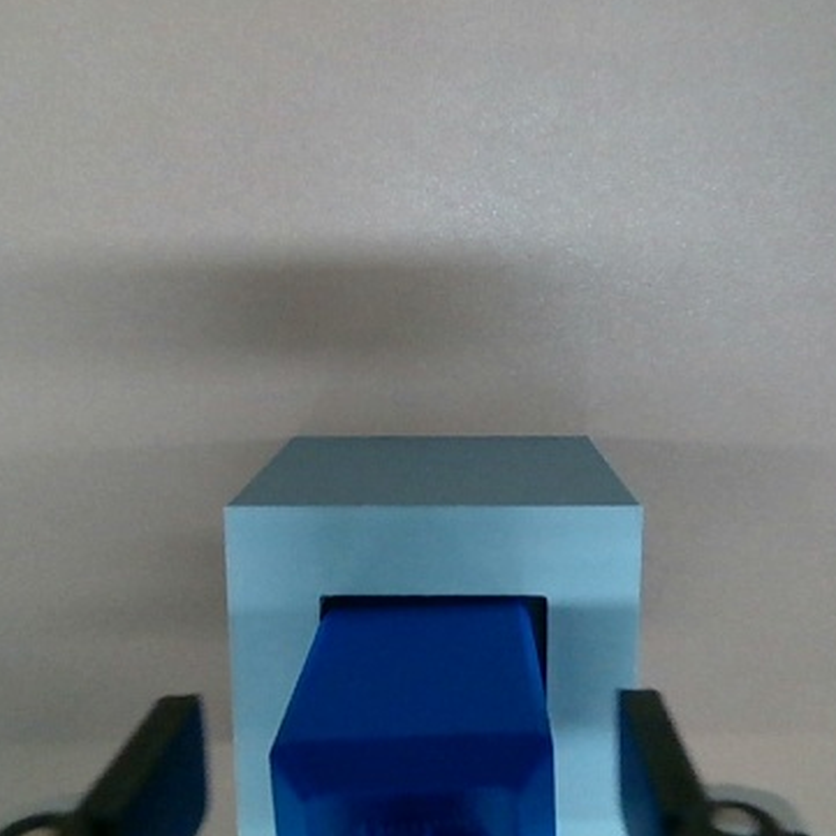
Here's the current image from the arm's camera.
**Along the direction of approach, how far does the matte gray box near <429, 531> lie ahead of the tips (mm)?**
41

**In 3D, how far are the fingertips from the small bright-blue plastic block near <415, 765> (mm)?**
14

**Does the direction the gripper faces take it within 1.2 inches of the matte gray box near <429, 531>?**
Yes

